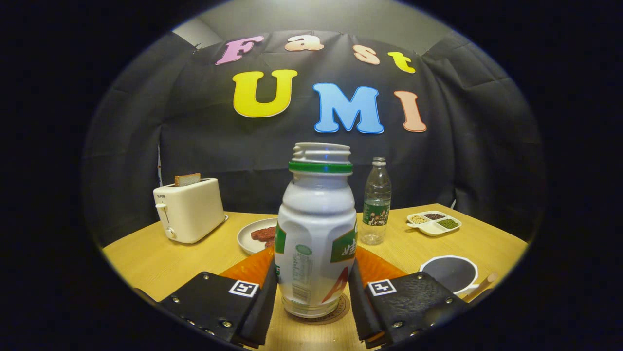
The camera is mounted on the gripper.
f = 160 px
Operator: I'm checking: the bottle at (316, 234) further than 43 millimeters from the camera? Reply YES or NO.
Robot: YES
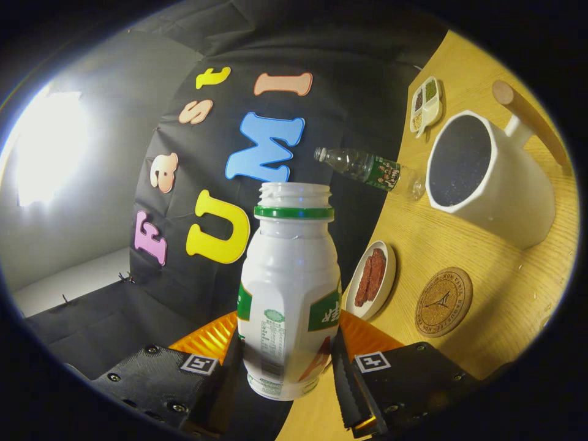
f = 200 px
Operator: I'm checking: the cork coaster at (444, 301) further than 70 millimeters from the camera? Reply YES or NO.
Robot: YES
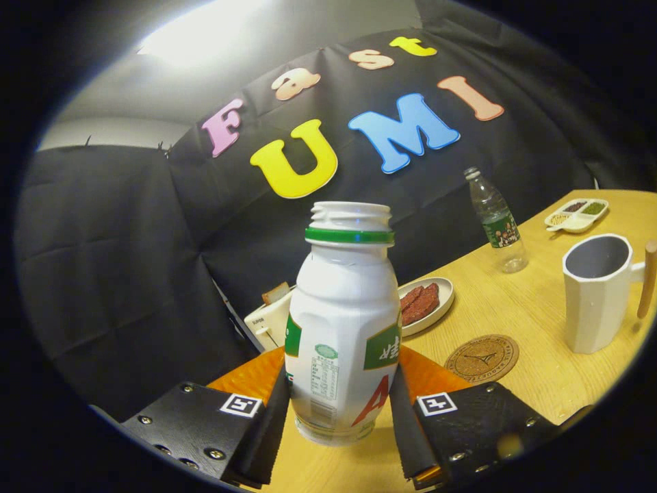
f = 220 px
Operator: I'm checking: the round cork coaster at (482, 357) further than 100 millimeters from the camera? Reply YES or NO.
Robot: YES
